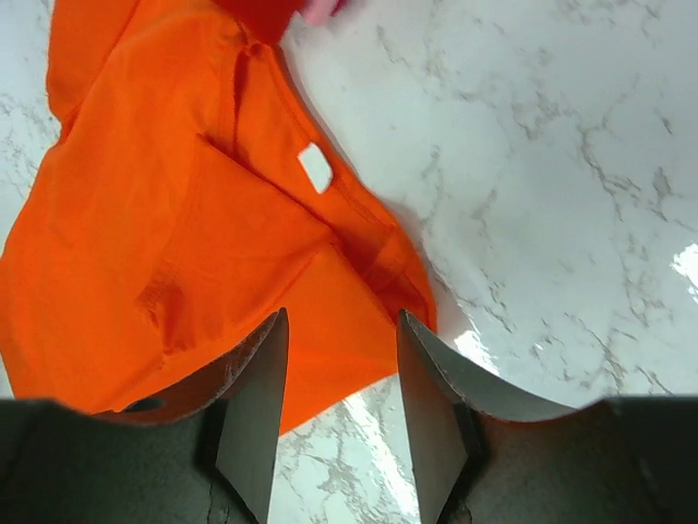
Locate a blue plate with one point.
blue plate not found
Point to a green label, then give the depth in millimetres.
not in view
At which pixel can you see a white label, and how far away, in millimetres?
(314, 166), 236 mm
Can you tell how far the surface at (104, 31) is from the camera, in millimetres? Just the number.
334
How far back from the lens is the surface at (371, 284), in millimetres? Just the number.
220
